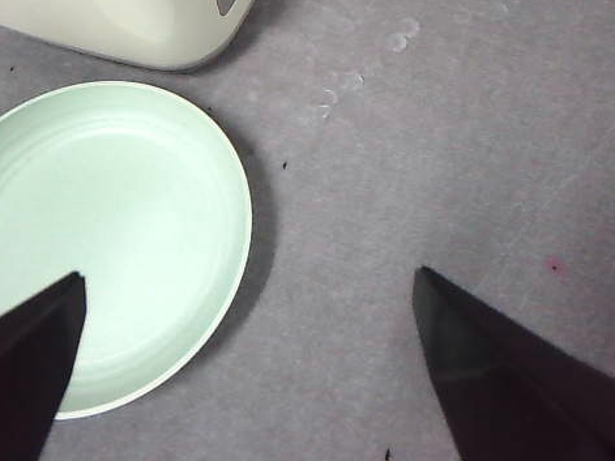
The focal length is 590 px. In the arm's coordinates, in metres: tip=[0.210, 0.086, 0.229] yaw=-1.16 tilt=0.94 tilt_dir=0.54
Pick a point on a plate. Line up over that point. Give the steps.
Plate: pixel (81, 242)
Where the gripper would land: (320, 423)
Gap right in the picture ≈ -0.137 m
Gap up in the picture ≈ 0.100 m
Picture right, in the arm's axes = (cos(yaw), sin(yaw)) = (cos(-1.16), sin(-1.16)) = (0.399, -0.917)
Picture up, in the arm's axes = (-sin(yaw), cos(yaw)) = (0.917, 0.399)
Move = gap right × picture right + gap up × picture up = -0.137 × (0.399, -0.917) + 0.100 × (0.917, 0.399) = (0.037, 0.166) m
Target = tip + move = (0.210, 0.086) + (0.037, 0.166) = (0.247, 0.252) m
Distance to move = √(0.037² + 0.166²) = 0.170 m
Lined up before the move (within 0.02 m)? 0.170 ≥ 0.02, so no
